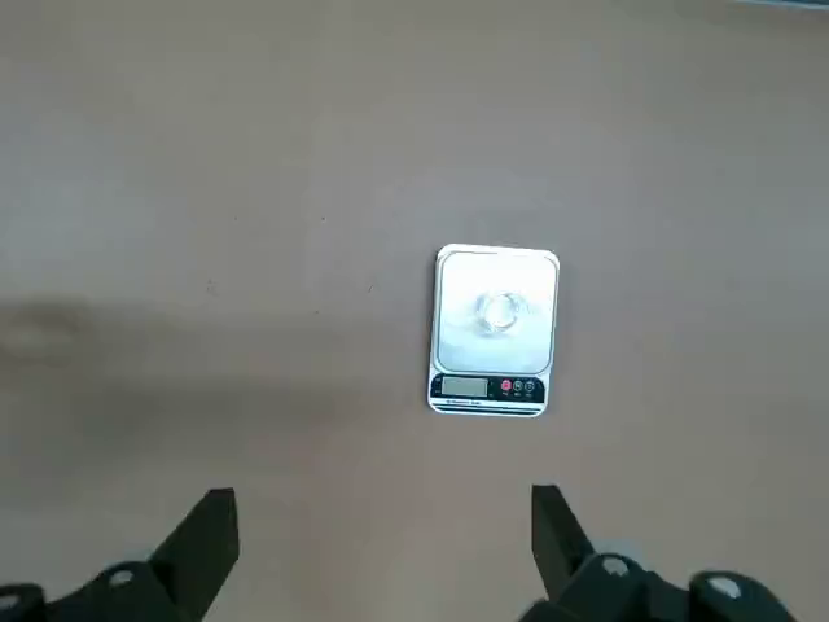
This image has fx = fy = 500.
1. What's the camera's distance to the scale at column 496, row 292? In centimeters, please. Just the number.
58.3
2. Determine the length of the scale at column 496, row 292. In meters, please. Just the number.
0.203
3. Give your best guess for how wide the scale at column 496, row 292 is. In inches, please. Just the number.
5.5
